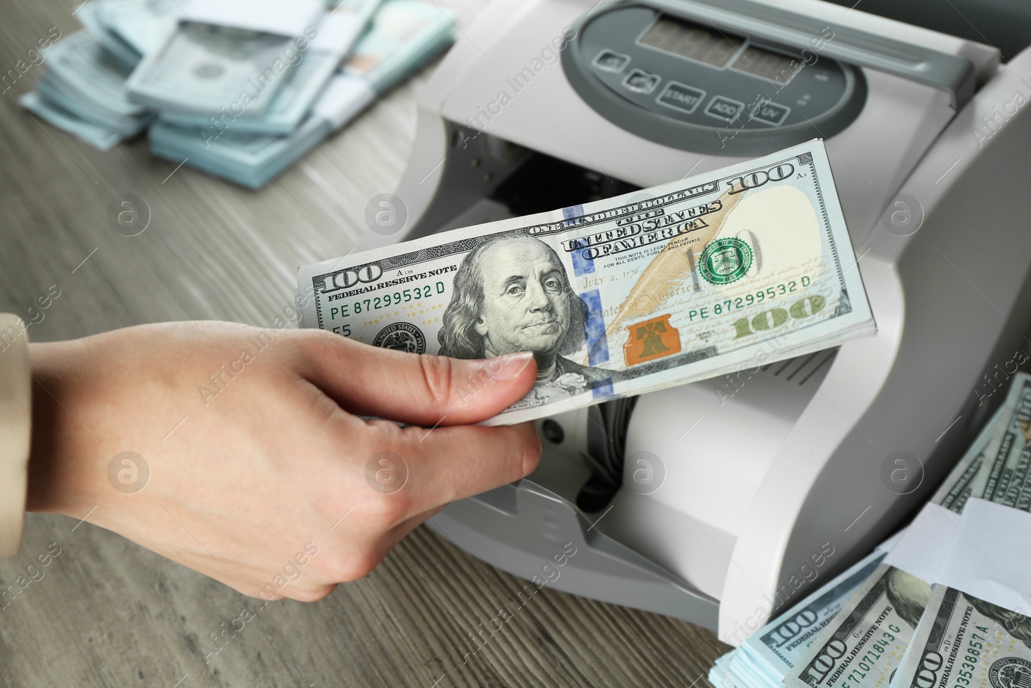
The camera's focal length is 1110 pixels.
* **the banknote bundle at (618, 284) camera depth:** 0.309 metres
